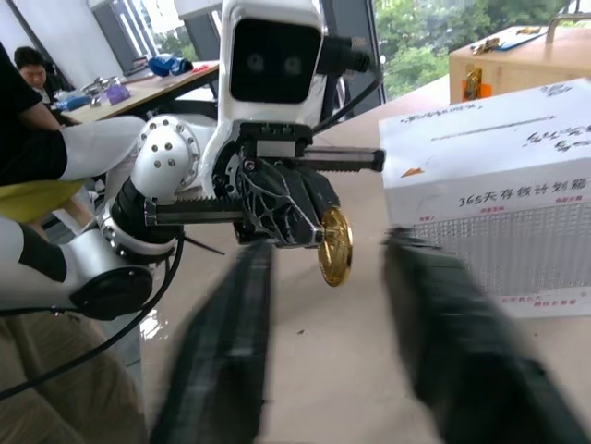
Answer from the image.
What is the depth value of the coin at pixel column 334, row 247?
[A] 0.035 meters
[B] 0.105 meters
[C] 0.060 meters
B
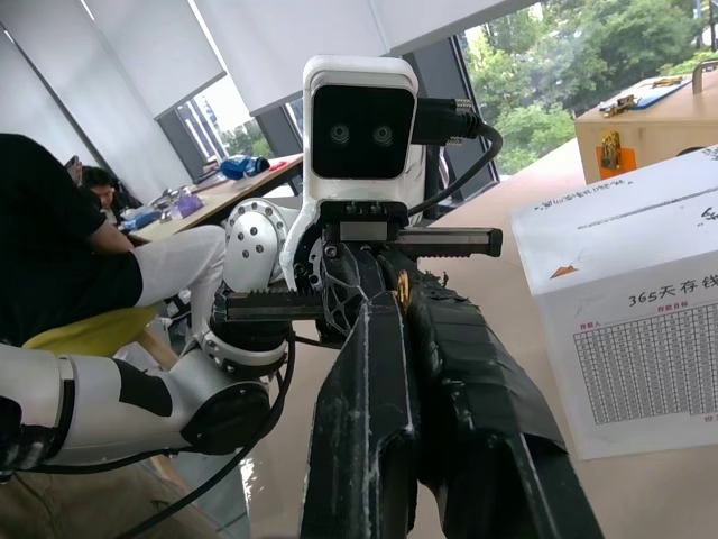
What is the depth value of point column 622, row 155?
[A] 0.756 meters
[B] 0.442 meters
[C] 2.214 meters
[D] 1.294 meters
B
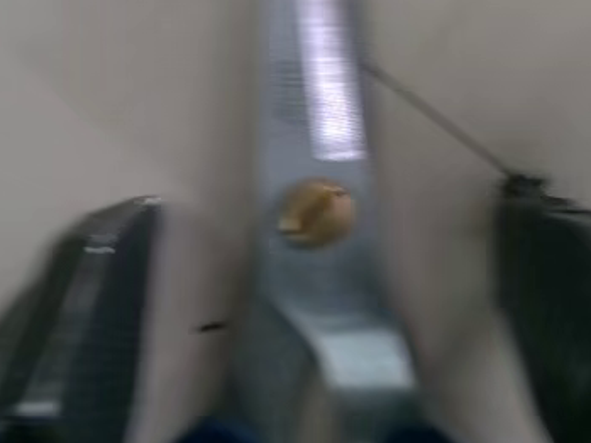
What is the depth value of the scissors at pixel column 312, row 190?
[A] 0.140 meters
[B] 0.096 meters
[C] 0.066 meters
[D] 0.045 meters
B
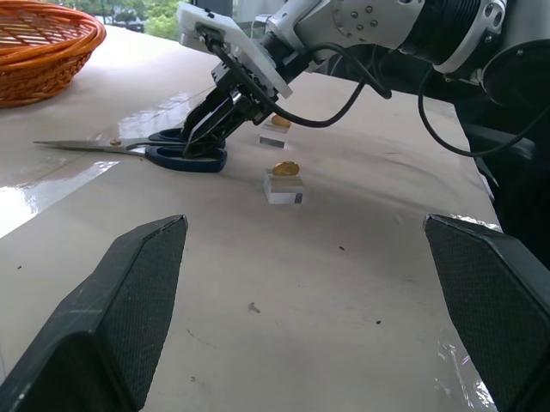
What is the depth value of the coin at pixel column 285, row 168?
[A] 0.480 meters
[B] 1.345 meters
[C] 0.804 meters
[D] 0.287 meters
D
